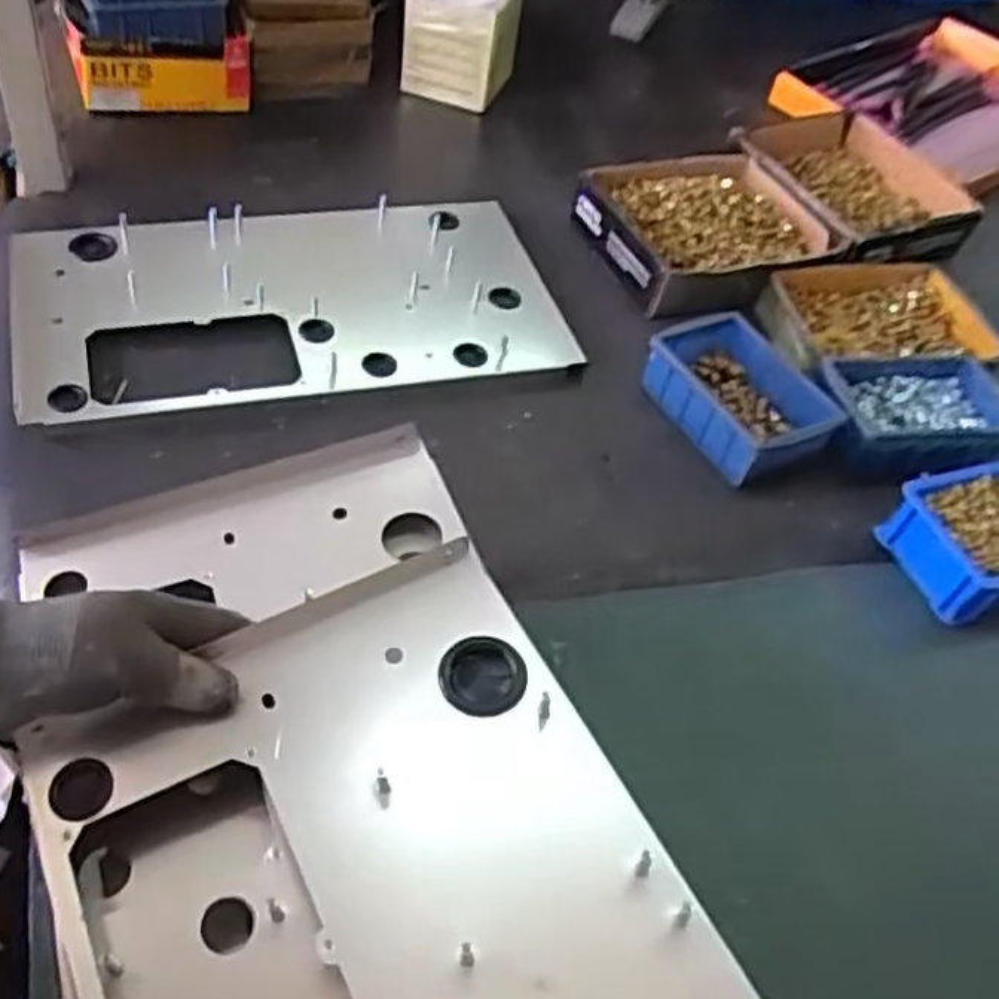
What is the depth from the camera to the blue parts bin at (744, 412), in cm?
78.6
